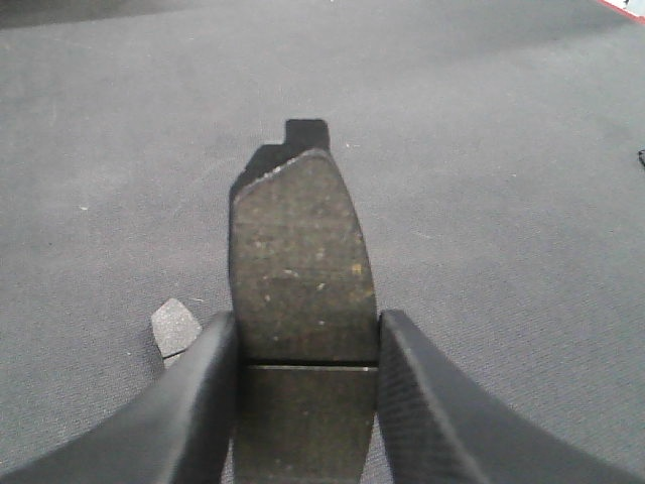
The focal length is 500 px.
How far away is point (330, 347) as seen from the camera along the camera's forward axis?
11.0 cm

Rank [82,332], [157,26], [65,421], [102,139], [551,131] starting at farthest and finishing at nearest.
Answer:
[157,26], [551,131], [102,139], [82,332], [65,421]

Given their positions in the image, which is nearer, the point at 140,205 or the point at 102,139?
the point at 140,205

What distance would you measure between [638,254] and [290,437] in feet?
1.477

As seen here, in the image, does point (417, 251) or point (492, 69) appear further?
point (492, 69)

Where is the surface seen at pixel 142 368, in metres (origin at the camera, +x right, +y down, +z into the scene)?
(-0.118, 0.105, 0.355)

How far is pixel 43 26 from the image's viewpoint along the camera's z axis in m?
0.741

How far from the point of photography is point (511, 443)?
66 millimetres

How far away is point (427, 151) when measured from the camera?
54.9cm

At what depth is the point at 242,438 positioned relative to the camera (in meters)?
0.114

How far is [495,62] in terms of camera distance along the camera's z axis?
710 mm

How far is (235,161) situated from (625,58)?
60.1cm

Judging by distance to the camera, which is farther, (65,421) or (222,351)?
(65,421)

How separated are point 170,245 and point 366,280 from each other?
353 millimetres

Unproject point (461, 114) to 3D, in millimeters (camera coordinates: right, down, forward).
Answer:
(185, -129, 607)

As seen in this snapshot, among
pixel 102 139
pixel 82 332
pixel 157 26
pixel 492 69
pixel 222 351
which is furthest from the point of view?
pixel 157 26

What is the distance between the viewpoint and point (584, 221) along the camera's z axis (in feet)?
1.564

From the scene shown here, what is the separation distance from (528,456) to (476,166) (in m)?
0.499

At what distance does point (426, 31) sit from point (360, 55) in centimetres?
14.1

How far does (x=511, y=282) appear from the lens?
422 millimetres

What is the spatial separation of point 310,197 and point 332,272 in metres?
0.018

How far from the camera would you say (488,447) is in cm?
6.5

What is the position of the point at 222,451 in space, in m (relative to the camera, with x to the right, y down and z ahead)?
(-0.017, 0.045, 0.098)
